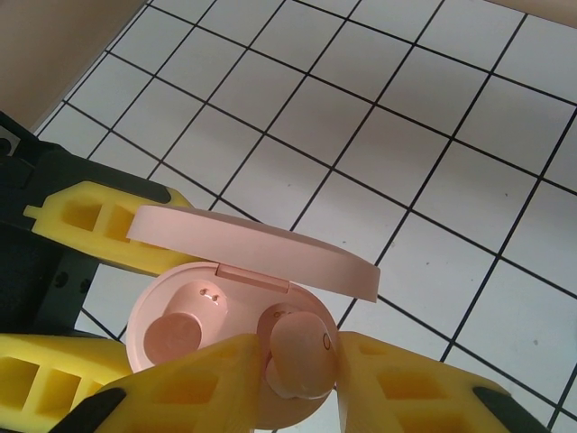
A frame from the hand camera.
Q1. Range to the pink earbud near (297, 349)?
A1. ~8.9 cm

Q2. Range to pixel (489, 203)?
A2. ~37.9 cm

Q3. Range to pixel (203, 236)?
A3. ~8.3 cm

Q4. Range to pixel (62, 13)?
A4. ~53.3 cm

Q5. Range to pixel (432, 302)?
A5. ~35.9 cm

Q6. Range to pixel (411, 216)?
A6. ~38.9 cm

